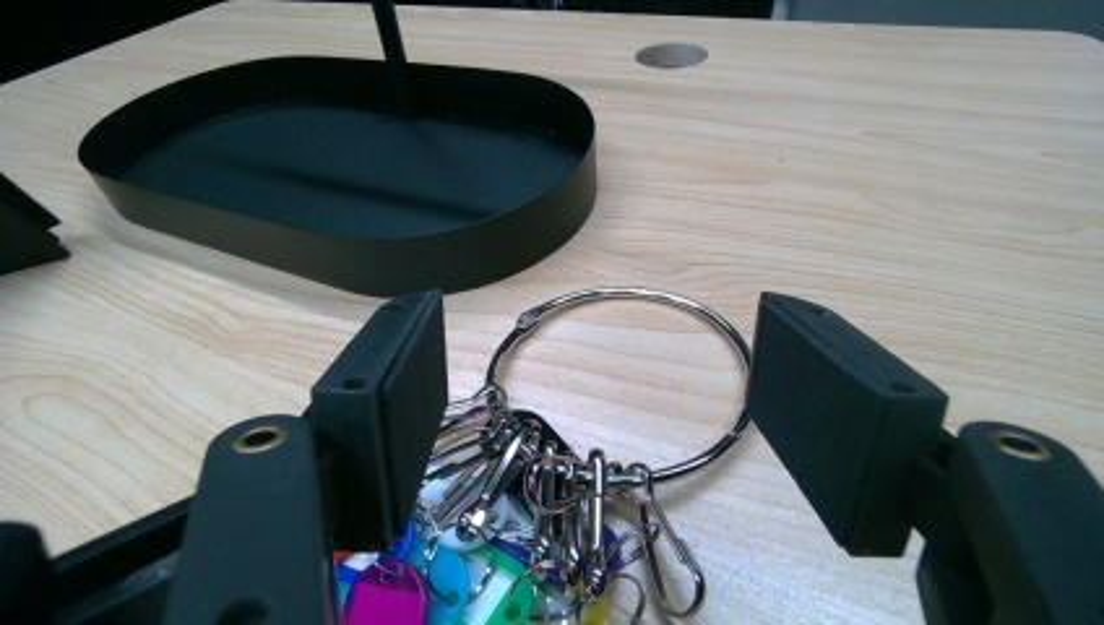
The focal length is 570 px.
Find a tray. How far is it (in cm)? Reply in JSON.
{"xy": [391, 261], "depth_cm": 21.5}
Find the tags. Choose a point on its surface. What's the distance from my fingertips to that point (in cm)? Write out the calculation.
Where the fingertips would meet: at (595, 345), depth ~ 11.2 cm
Tags: at (391, 592), depth ~ 12.7 cm
Ahead = object depth - fingertip depth = 12.7 - 11.2 = 1.5 cm
Right of the fingertips ~ -4.5 cm
Down from the fingertips ~ 5.7 cm
Distance = sqrt(ahead**2 + right**2 + down**2) = sqrt(1.5**2 + (-4.5)**2 + 5.7**2) = 7.4 cm
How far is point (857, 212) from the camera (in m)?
0.242
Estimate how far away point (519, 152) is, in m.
0.302
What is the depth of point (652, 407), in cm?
17.7
